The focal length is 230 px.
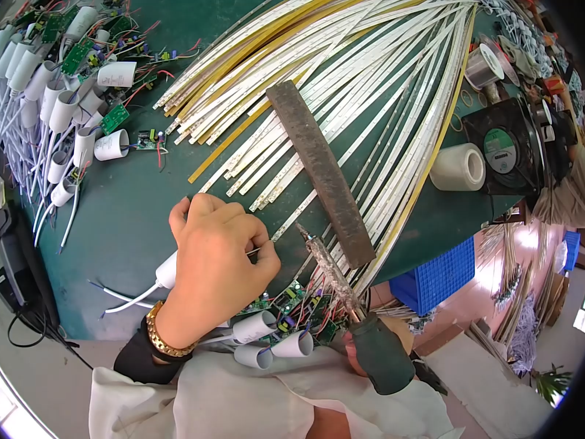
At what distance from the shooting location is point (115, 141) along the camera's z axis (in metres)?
0.180

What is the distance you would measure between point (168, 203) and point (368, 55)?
307 mm

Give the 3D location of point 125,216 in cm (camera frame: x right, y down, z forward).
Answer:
(-20.0, -0.2, 21.7)

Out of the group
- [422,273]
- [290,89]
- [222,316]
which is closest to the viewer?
[222,316]

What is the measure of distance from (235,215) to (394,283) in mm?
1050

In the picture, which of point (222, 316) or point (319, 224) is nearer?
point (222, 316)

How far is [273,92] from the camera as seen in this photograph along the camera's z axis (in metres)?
0.203

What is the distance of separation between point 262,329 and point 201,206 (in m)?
0.138

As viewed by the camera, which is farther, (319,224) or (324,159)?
(319,224)

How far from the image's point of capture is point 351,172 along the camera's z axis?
237 mm

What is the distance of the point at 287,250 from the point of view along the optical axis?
240 millimetres

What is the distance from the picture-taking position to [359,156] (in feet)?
0.774

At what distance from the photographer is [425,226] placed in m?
0.255

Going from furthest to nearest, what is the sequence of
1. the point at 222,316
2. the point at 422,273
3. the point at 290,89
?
the point at 422,273 → the point at 290,89 → the point at 222,316

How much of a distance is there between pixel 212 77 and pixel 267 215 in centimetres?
16.5

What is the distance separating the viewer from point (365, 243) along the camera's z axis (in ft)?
0.736

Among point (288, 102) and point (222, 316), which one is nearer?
point (222, 316)

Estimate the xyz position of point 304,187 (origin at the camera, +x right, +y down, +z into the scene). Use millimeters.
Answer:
(13, -33, 234)

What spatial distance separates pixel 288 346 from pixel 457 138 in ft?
1.141

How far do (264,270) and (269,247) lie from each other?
1.07 inches

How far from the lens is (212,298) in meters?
0.158

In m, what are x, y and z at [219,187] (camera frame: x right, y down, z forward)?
(-0.076, -0.033, 0.225)

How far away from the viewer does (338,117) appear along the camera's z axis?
228 millimetres
